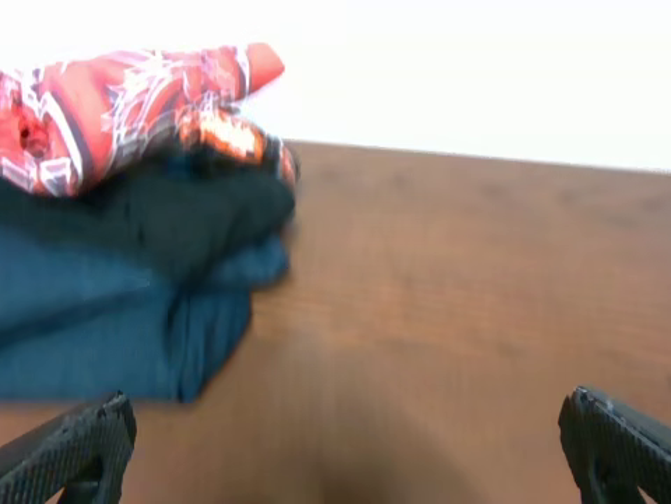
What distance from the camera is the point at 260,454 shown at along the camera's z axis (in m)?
0.269

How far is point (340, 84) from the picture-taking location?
57.4 cm

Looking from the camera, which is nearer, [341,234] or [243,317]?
[243,317]

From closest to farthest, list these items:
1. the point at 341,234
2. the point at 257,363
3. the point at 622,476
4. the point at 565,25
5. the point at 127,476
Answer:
the point at 622,476 → the point at 127,476 → the point at 257,363 → the point at 341,234 → the point at 565,25

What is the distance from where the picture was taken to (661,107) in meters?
0.559

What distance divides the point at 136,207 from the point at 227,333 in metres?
0.103

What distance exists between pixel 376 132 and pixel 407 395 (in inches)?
15.63

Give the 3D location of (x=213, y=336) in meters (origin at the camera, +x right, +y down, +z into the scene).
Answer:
(-0.081, 0.056, 0.304)

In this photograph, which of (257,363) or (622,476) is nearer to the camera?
(622,476)

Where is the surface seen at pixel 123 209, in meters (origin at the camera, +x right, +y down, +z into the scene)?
(-0.128, -0.026, 0.279)

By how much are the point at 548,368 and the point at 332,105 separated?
0.413 meters

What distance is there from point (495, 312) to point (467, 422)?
0.112 metres

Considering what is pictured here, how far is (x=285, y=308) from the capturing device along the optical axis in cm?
36.5

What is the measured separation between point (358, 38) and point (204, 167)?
0.329 metres

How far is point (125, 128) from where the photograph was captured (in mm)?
258

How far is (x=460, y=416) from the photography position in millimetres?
296

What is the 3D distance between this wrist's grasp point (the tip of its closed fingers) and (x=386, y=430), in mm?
208

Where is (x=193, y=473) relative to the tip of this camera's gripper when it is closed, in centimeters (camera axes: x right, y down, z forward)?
(-8.3, 9.2, 16.3)

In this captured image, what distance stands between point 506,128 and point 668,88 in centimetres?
19.8

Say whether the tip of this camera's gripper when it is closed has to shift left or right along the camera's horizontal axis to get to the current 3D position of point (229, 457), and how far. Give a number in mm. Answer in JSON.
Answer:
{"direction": "left", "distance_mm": 64}

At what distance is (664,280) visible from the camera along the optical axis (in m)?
0.422

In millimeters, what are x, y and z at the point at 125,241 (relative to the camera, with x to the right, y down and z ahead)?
(-127, -6, 278)

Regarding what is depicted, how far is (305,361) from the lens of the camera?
1.064 feet

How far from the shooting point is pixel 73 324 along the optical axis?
10.90 inches

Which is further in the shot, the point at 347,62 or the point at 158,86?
the point at 347,62

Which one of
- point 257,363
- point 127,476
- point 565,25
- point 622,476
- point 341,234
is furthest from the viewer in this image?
point 565,25

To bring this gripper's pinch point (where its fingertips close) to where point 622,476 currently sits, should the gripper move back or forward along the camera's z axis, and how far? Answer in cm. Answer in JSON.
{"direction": "back", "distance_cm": 1.8}
